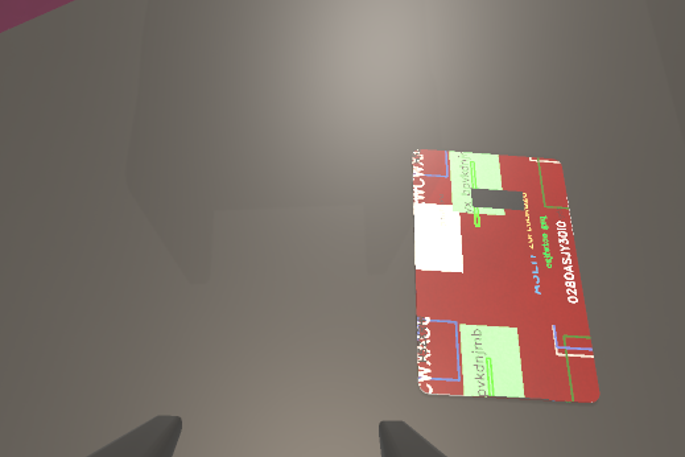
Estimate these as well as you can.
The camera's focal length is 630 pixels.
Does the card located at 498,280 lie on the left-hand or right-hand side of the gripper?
right
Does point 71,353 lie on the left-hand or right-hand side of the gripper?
left
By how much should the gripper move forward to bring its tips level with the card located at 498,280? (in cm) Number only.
5.5
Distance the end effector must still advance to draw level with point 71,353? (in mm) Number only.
32
